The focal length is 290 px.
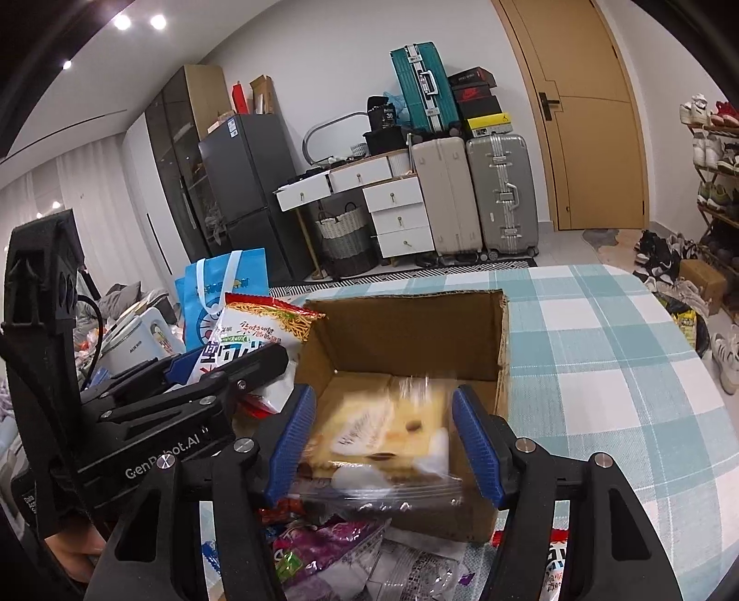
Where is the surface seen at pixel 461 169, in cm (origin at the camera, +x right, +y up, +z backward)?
(44.9, 86.9, -142.6)

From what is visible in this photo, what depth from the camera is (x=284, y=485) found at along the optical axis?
0.228 feet

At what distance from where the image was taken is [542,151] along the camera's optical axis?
1.565 meters

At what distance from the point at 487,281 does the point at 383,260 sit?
1.621 metres

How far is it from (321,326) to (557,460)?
0.250 meters

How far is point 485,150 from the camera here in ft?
4.291

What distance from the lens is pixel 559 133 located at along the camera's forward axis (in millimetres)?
1435

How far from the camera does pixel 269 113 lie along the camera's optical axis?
1.737 meters

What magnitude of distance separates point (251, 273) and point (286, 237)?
5.014 feet

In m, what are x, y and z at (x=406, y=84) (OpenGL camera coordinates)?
(0.138, 1.384, -1.233)

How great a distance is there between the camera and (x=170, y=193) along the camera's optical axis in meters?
2.019

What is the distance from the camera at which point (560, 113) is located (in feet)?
4.406

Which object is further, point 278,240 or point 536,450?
point 278,240

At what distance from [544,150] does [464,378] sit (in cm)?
214.4

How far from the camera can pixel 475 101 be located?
126.3 centimetres

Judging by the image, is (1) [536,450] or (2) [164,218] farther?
(2) [164,218]

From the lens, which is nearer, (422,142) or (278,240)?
(422,142)

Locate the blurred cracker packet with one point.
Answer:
(384, 430)
